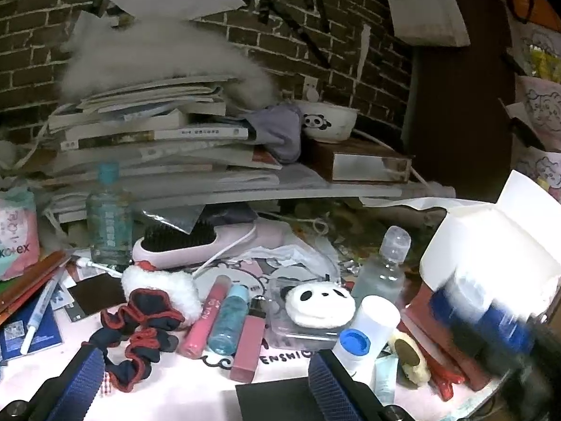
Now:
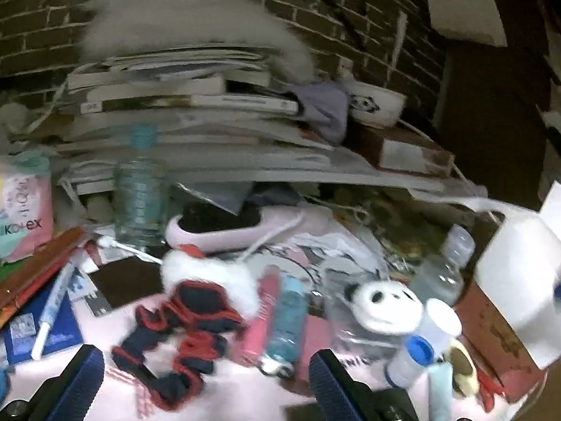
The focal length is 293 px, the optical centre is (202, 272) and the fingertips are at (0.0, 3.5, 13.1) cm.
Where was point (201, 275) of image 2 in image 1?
[151, 283]
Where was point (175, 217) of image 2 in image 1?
[139, 239]
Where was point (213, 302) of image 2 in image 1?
[159, 305]
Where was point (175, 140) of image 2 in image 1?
[139, 172]
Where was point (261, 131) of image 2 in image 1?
[213, 159]
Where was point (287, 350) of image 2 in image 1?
[227, 344]
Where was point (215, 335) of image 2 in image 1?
[164, 331]
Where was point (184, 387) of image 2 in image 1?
[134, 370]
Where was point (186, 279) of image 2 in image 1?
[139, 287]
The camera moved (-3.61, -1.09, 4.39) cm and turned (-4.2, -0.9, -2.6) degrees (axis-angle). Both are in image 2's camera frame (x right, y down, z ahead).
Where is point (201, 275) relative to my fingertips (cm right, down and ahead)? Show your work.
In image 1: (151, 283)
Lens distortion: small
Without the rotation = (151, 283) rotated by (4.2, 0.9, 2.6) degrees = (156, 259)
Shift in x = 156 - 201 = -45 px
Pixels from centre = 156 - 202 = -46 px
Depth = (focal length * move right - pixels from centre * move ahead) / shift = (293 * (-3.61) - (-46) * 4.39) / (-45) = (-1057.73 - (-201.94)) / (-45) = -855.79 / (-45) = 19.0 cm
Right of the camera = (x - centre x) * depth / focal length = (201 - 202) * 19.0 / 293 = -0.1 cm
Down from the camera = (y - centre y) * depth / focal length = (275 - 272) * 19.0 / 293 = 0.2 cm
Offset = (right, down, depth) - fingertips = (-0.1, 0.2, 19.0) - (0.0, 3.5, 13.1) = (-0.1, -3.3, 5.9) cm
Would the fingertips close on that exact spot? no
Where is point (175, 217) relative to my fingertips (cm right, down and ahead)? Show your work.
In image 1: (139, 239)
Lens distortion: small
Without the rotation = (139, 239) rotated by (4.2, 0.9, 2.6) degrees = (145, 214)
Shift in x = 145 - 175 = -30 px
Pixels from centre = 145 - 202 = -57 px
Depth = (focal length * move right - pixels from centre * move ahead) / shift = (293 * (-3.61) - (-57) * 4.39) / (-30) = (-1057.73 - (-250.23)) / (-30) = -807.5 / (-30) = 26.9 cm
Right of the camera = (x - centre x) * depth / focal length = (175 - 202) * 26.9 / 293 = -2.5 cm
Down from the camera = (y - centre y) * depth / focal length = (217 - 272) * 26.9 / 293 = -5.0 cm
Offset = (right, down, depth) - fingertips = (-2.5, -5.0, 26.9) - (0.0, 3.5, 13.1) = (-2.5, -8.5, 13.8) cm
Would the fingertips close on that exact spot? no
